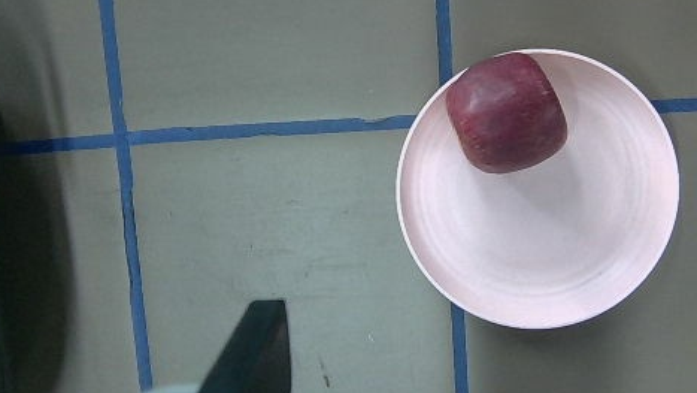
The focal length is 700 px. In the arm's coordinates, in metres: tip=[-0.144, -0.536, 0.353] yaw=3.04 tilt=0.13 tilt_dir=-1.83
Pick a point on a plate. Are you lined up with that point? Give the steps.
Plate: pixel (539, 247)
Going straight down, the gripper lands at: (464, 161)
Error right in the image ≈ 0.055 m
Error up in the image ≈ -0.065 m
Image right, in the arm's axes = (cos(yaw), sin(yaw)) = (cos(3.04), sin(3.04)) = (-0.995, 0.101)
Image up, in the arm's axes = (-sin(yaw), cos(yaw)) = (-0.101, -0.995)
Move = error right * image right + error up * image up = 0.055 * (-0.995, 0.101) + (-0.065) * (-0.101, -0.995) = (-0.048, 0.070) m
Goal = tip + move = (-0.144, -0.536) + (-0.048, 0.070) = (-0.192, -0.466) m
Distance to move = sqrt((-0.048)^2 + 0.070^2) = 0.085 m
Lined up (within 0.02 m)? 0.085 >= 0.02, so no
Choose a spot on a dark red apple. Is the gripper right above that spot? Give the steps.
Dark red apple: pixel (505, 111)
Going straight down, the gripper lands at: (464, 161)
Error right in the image ≈ 0.024 m
Error up in the image ≈ 0.038 m
Image right, in the arm's axes = (cos(yaw), sin(yaw)) = (cos(3.04), sin(3.04)) = (-0.995, 0.101)
Image up, in the arm's axes = (-sin(yaw), cos(yaw)) = (-0.101, -0.995)
Move = error right * image right + error up * image up = 0.024 * (-0.995, 0.101) + 0.038 * (-0.101, -0.995) = (-0.028, -0.035) m
Goal = tip + move = (-0.144, -0.536) + (-0.028, -0.035) = (-0.172, -0.571) m
Distance to move = sqrt((-0.028)^2 + (-0.035)^2) = 0.045 m
Lined up (within 0.02 m)? 0.045 >= 0.02, so no
